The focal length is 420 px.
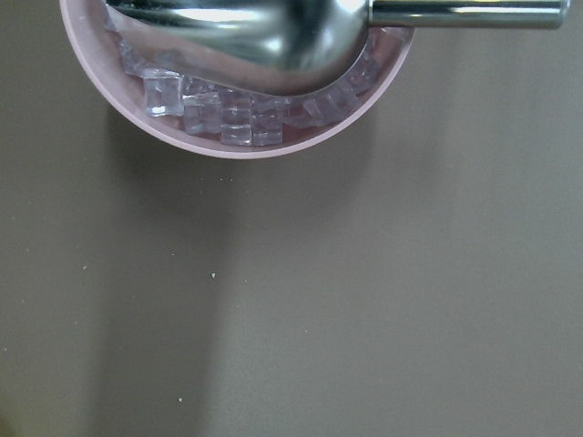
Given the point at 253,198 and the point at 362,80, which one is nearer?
the point at 362,80

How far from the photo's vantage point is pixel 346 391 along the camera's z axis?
32.5 centimetres

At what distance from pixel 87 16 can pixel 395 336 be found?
0.30 meters

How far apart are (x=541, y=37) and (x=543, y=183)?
0.12 meters

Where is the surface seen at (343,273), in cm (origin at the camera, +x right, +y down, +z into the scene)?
(4.0, 4.4, 32.5)

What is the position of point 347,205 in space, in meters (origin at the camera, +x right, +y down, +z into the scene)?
(0.042, -0.009, 0.326)

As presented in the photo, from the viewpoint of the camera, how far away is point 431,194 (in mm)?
327

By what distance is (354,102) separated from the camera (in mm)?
257

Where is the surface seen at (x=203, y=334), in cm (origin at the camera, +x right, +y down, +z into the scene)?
(-6.8, 9.0, 32.3)

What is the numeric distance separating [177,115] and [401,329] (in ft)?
0.74

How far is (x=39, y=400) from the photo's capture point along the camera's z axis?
32.0cm

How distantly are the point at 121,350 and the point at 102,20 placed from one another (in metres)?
0.23

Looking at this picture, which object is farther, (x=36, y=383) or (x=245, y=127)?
(x=36, y=383)

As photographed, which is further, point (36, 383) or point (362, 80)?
point (36, 383)

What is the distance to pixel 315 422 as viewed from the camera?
324 millimetres

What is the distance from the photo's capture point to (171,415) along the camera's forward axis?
1.057 ft

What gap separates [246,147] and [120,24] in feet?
0.33

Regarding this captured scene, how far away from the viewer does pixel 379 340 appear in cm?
32.6

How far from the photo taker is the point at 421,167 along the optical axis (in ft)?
1.07

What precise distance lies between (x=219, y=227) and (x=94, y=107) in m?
0.13

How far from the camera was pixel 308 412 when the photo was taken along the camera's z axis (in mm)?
324
